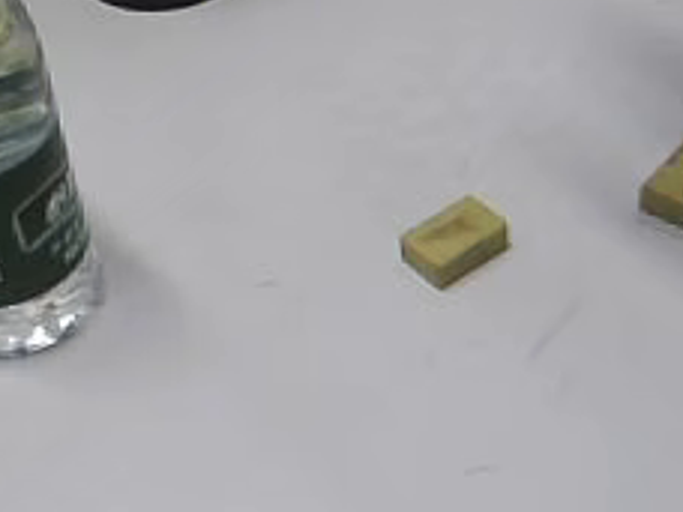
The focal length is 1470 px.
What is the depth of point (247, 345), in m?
0.483
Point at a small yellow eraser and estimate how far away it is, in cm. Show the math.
Pixel: (462, 235)
Edge pixels: (415, 265), (498, 216)
Size in the image = √((498 - 415)² + (265 - 216)²) = 96 px
Physical size ≈ 3.4 cm
Depth = focal length × physical size / size in the image = 1470 × 3.4 / 96 = 52.1 cm
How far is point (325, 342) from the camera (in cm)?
48.1
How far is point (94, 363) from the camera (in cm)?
48.3
